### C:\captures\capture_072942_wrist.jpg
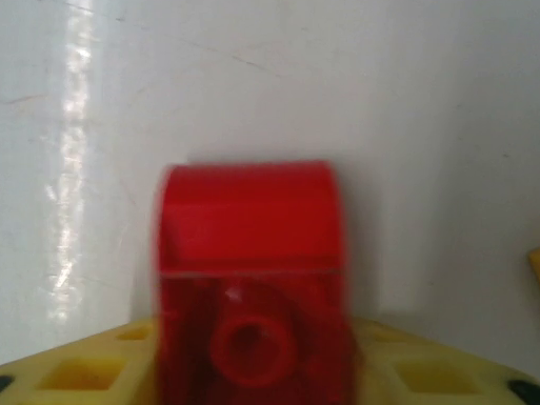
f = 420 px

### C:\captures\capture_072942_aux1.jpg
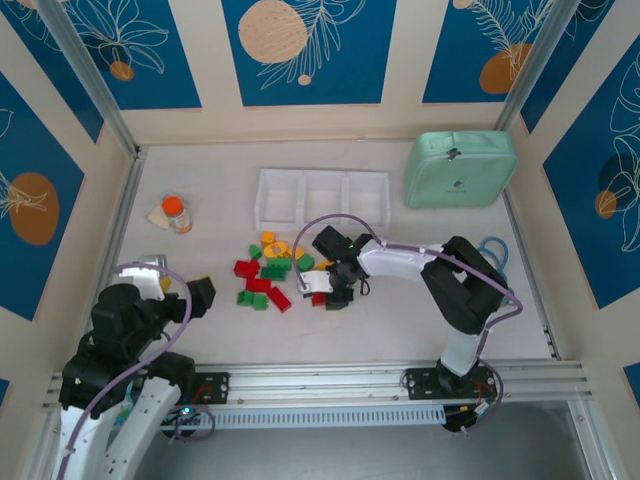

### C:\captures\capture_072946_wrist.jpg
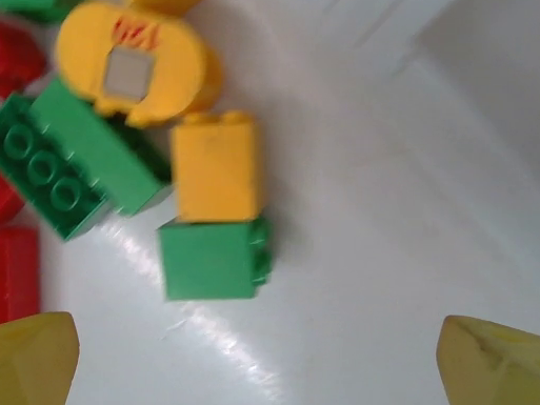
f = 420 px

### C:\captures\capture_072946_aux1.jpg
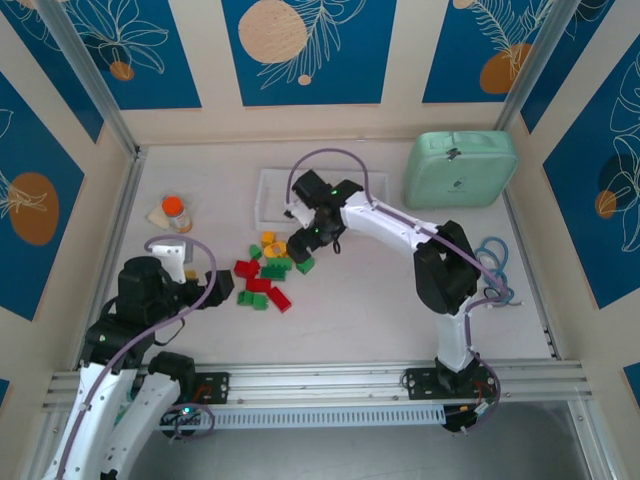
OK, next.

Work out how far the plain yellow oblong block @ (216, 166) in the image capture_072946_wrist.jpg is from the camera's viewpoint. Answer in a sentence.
The distance between the lens and the plain yellow oblong block @ (216, 166) in the image capture_072946_wrist.jpg is 0.162 m.

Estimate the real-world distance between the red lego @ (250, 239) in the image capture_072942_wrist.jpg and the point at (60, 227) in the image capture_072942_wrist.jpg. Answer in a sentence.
The Euclidean distance from the red lego @ (250, 239) in the image capture_072942_wrist.jpg to the point at (60, 227) in the image capture_072942_wrist.jpg measures 0.048 m.

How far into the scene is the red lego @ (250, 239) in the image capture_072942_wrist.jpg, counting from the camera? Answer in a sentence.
The red lego @ (250, 239) in the image capture_072942_wrist.jpg lies at roughly 0.070 m from the camera.

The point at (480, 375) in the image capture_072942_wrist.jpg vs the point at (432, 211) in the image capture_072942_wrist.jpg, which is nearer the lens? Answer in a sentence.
Checking the point at (480, 375) in the image capture_072942_wrist.jpg against the point at (432, 211) in the image capture_072942_wrist.jpg, the one with less depth is the point at (480, 375) in the image capture_072942_wrist.jpg.

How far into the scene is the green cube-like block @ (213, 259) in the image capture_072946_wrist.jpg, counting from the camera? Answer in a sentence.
The green cube-like block @ (213, 259) in the image capture_072946_wrist.jpg is at a depth of 0.169 m.

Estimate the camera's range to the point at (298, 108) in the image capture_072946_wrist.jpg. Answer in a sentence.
The camera is separated from the point at (298, 108) in the image capture_072946_wrist.jpg by 0.185 m.

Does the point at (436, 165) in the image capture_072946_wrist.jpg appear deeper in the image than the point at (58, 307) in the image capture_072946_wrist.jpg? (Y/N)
N.

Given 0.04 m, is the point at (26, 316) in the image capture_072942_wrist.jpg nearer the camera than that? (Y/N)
N.

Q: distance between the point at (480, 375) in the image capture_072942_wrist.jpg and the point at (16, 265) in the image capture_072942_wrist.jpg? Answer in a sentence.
The actual distance between the point at (480, 375) in the image capture_072942_wrist.jpg and the point at (16, 265) in the image capture_072942_wrist.jpg is close to 0.095 m.

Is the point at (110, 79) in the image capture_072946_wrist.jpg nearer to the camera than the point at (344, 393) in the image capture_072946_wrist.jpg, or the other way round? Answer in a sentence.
For the point at (344, 393) in the image capture_072946_wrist.jpg versus the point at (110, 79) in the image capture_072946_wrist.jpg, closer to the camera is the point at (110, 79) in the image capture_072946_wrist.jpg.

